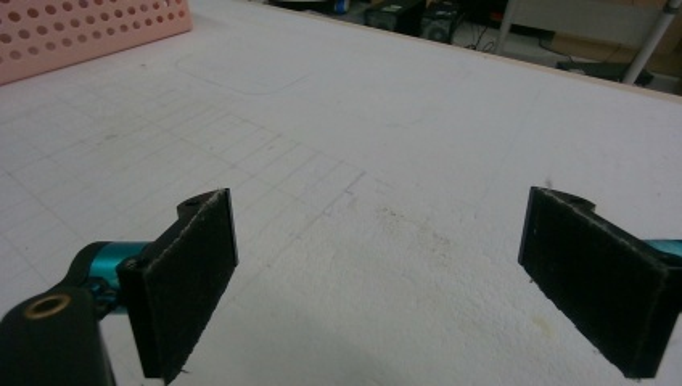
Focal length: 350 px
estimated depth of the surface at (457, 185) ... 0.232 meters
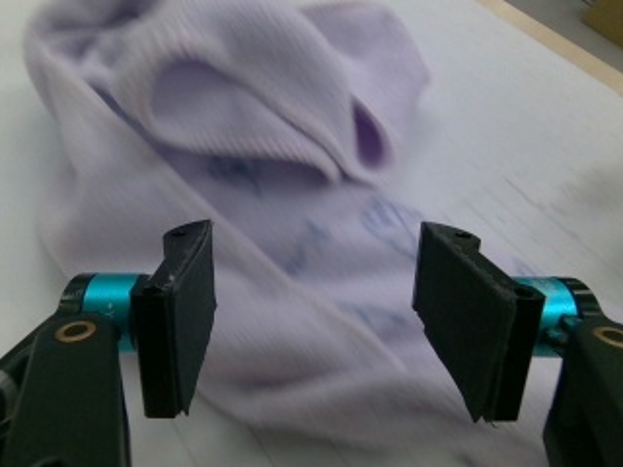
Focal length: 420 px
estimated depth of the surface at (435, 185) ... 0.232 meters
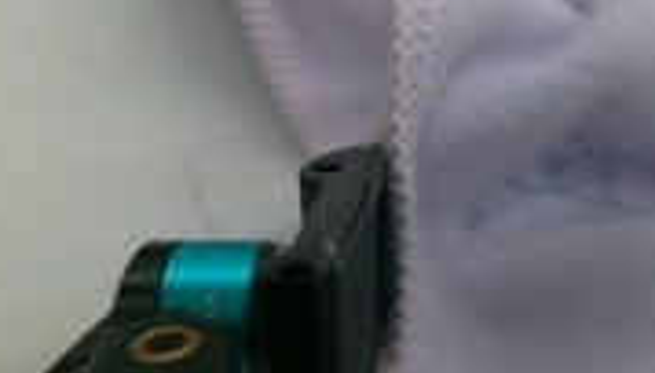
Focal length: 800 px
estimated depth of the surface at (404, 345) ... 0.100 meters
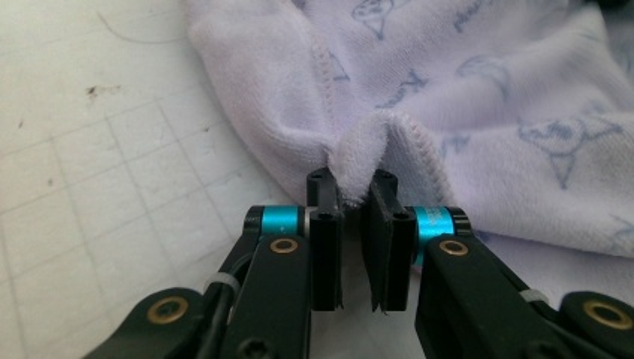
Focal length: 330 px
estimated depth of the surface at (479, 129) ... 0.130 meters
